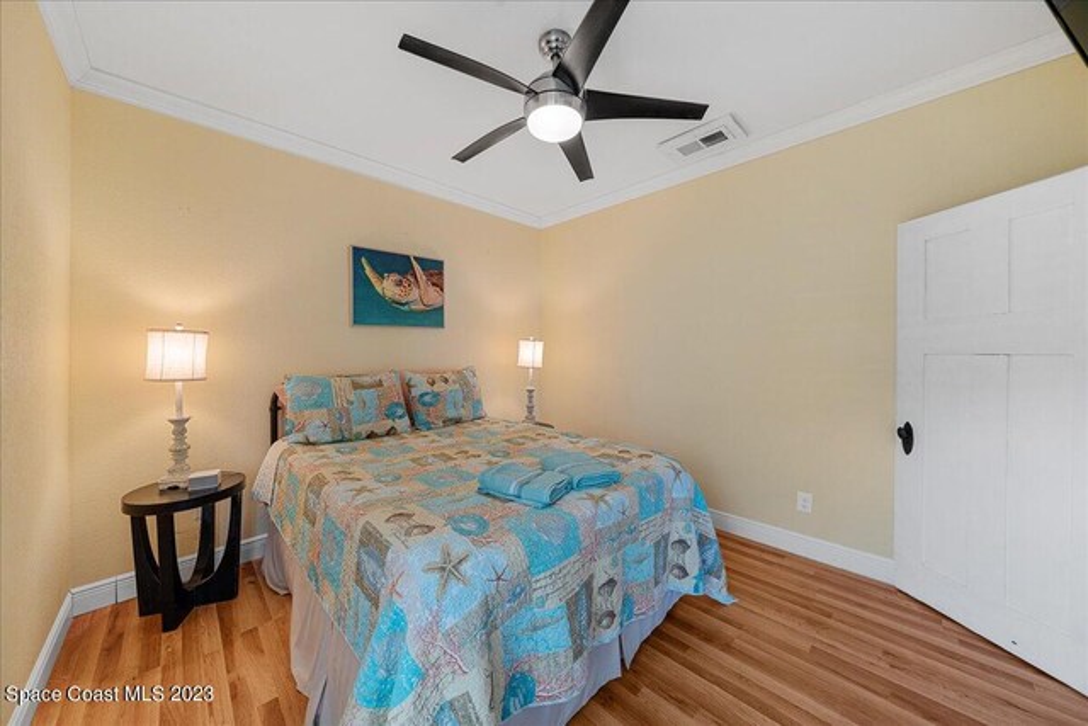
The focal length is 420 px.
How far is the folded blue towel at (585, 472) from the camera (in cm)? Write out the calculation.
Edge pixels: (545, 454), (614, 484)
True span ≈ 32.3 cm
Span in the image = √((614 - 545)² + (484 - 454)²) = 75 px
Depth = focal length × true span / span in the image = 420 × 32.3 / 75 = 180.9 cm
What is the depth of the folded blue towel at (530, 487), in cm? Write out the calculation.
Edge pixels: (480, 474), (569, 492)
True span ≈ 34.4 cm
Span in the image = √((569 - 480)² + (492 - 474)²) = 91 px
Depth = focal length × true span / span in the image = 420 × 34.4 / 91 = 158.8 cm
